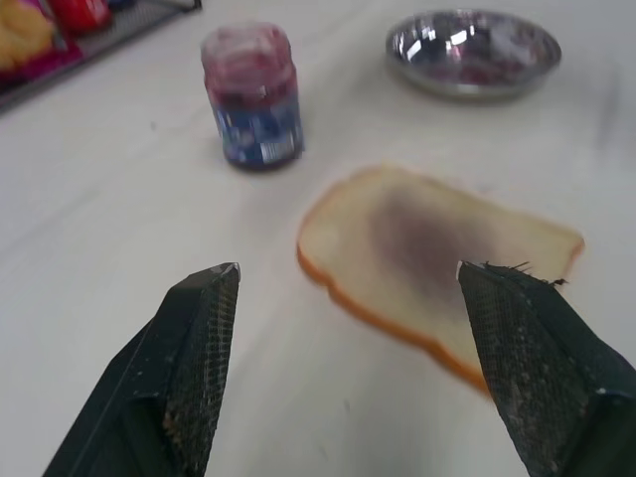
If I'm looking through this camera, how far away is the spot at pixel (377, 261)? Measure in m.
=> Approximately 0.205 metres
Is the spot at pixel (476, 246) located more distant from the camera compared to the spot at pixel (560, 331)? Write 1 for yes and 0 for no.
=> 1
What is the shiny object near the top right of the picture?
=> A metal bowl
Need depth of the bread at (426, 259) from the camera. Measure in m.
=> Approximately 0.205 metres
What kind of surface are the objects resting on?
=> They are resting on a plain white surface, like a tabletop.
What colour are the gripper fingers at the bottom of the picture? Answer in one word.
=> Black
